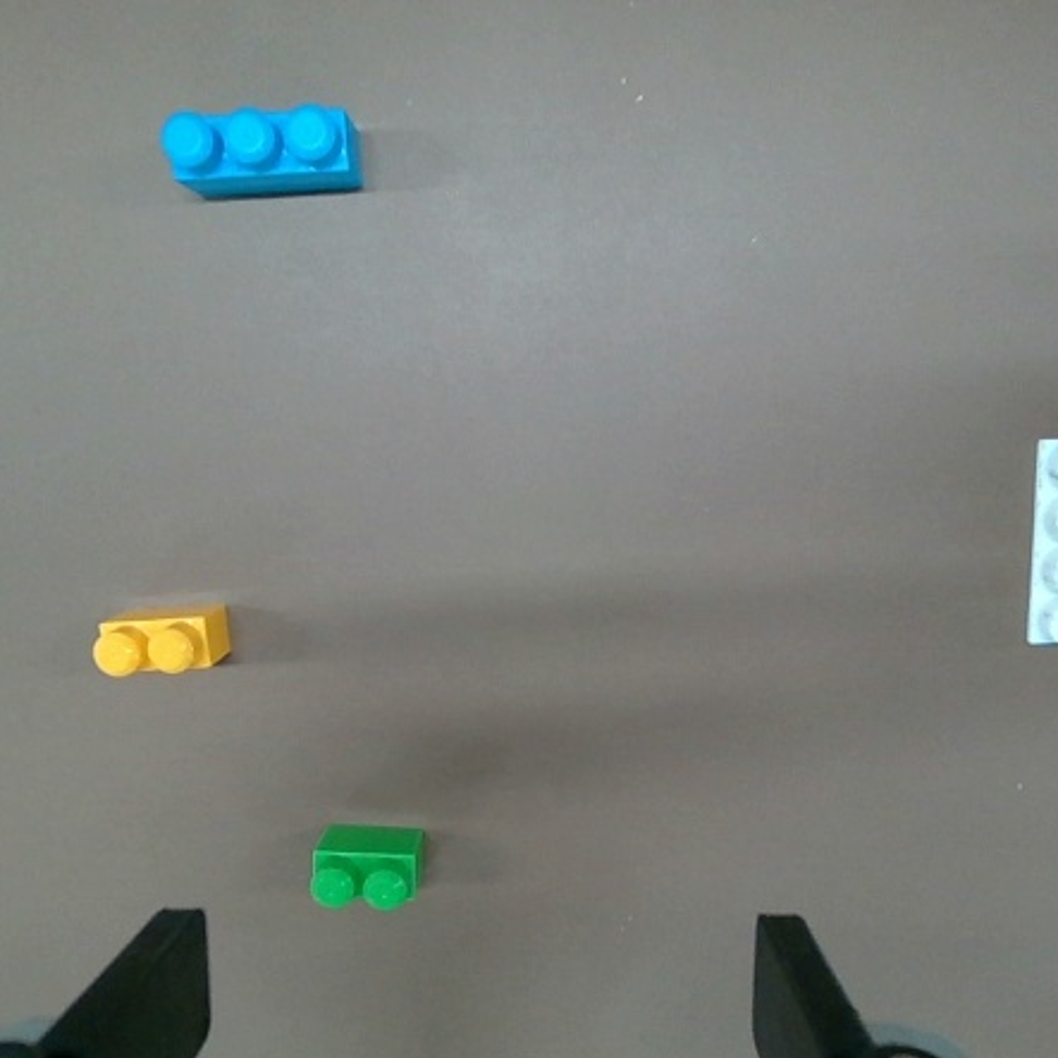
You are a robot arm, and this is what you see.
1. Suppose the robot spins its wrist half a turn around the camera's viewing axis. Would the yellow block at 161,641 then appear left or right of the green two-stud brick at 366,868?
right
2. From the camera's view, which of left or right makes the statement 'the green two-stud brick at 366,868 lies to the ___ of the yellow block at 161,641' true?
right
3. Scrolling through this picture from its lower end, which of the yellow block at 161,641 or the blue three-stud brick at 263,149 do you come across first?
the yellow block
